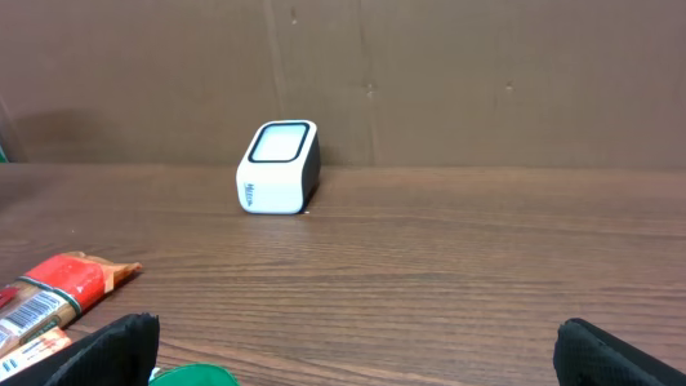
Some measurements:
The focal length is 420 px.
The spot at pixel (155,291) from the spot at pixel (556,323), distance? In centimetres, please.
Estimated: 37.2 centimetres.
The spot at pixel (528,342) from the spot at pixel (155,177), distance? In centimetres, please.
Estimated: 62.0 centimetres.
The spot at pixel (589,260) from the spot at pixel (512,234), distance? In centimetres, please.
Estimated: 7.8 centimetres.
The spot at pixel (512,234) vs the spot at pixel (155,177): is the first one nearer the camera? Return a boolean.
true
